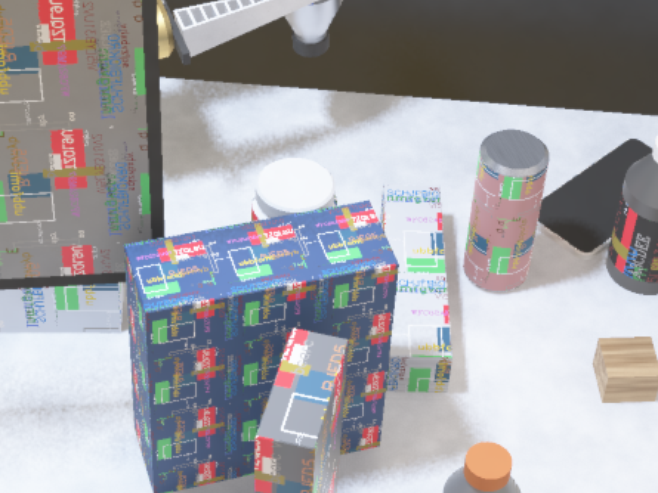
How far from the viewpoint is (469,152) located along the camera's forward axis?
147.4 cm

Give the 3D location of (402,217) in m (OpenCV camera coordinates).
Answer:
(0.059, -0.023, 1.353)

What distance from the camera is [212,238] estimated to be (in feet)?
3.66

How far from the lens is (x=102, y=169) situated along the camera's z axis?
108.6 centimetres

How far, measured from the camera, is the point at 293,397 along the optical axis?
1048 millimetres

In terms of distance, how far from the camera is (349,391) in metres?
1.19

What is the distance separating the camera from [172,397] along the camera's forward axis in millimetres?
1132

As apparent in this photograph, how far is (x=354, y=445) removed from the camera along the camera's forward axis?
1232 mm

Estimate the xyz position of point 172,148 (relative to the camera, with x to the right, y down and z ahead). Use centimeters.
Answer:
(-13.5, -8.5, 146.1)

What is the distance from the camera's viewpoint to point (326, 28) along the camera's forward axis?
54.05 inches

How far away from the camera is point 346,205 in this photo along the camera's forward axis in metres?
1.14
